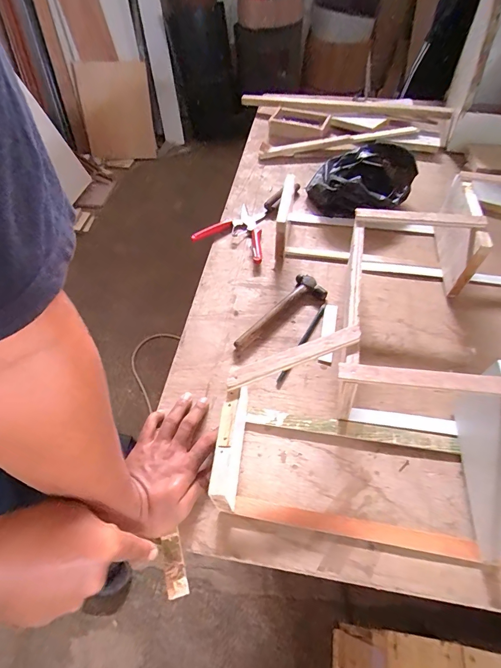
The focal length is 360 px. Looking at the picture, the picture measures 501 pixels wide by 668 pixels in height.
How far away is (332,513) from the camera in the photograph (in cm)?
41.9

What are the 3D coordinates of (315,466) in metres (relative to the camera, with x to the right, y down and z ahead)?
(0.082, 0.167, 0.456)

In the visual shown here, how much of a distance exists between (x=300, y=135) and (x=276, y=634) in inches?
47.01

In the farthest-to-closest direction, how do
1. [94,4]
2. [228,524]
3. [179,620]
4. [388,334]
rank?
[94,4], [179,620], [388,334], [228,524]

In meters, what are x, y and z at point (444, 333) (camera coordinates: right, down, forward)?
(0.299, 0.000, 0.555)

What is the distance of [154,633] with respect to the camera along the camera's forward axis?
909 mm

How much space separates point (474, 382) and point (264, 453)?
257mm

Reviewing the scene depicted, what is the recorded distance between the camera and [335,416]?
490 mm

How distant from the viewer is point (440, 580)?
38.3cm

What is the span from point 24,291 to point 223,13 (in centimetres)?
194.6

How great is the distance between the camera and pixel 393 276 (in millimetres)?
630

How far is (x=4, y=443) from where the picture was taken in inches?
9.57

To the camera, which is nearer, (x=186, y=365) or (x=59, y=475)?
(x=59, y=475)

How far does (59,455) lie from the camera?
0.855 feet

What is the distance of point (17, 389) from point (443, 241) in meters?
0.68

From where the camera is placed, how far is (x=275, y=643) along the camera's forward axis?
2.886 ft

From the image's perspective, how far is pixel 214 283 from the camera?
634 mm

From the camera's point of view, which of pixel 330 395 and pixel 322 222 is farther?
pixel 322 222

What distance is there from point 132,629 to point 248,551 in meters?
0.77

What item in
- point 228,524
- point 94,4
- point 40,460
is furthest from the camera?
point 94,4

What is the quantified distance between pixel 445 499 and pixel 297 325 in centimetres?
30.1

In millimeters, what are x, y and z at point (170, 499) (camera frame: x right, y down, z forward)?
(-90, 185, 402)

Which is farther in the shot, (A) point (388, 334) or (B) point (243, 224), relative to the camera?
(B) point (243, 224)
